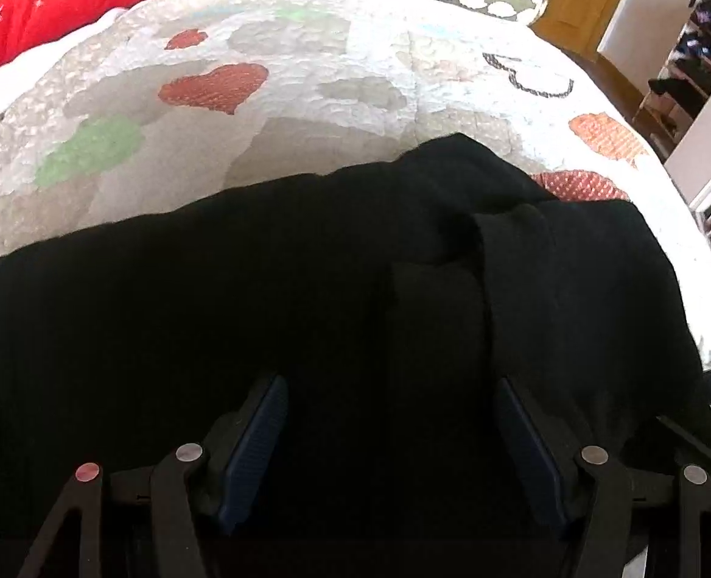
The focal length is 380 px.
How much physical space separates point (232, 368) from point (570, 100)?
38.7cm

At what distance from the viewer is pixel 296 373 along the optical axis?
4.50 inches

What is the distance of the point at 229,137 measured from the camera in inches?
8.58

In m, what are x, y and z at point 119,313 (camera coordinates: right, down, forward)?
(-0.086, 0.009, 0.116)

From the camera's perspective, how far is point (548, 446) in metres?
0.072

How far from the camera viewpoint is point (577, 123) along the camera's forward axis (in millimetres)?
271

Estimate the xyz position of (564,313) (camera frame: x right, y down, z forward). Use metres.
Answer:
(0.082, 0.010, 0.132)

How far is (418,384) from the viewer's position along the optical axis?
111 millimetres

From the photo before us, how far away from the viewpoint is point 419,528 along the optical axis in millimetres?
92

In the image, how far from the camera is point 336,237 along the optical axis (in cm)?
13.2

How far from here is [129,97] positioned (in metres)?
0.246

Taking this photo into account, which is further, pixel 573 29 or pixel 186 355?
pixel 573 29

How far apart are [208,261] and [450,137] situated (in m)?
0.130

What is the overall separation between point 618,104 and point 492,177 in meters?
2.409

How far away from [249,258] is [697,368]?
8.43 inches

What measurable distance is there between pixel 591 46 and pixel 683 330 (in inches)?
127.33

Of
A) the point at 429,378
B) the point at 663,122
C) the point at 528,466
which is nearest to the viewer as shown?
the point at 528,466

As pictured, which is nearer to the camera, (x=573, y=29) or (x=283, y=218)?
(x=283, y=218)

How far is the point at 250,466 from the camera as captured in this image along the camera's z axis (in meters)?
0.082

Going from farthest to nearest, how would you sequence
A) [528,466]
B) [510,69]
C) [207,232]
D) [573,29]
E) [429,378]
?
[573,29] > [510,69] > [207,232] > [429,378] > [528,466]

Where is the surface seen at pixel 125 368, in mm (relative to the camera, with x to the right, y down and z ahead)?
(-82, 28, 113)

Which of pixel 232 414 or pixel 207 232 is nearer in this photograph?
pixel 232 414

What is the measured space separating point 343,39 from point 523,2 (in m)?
0.368
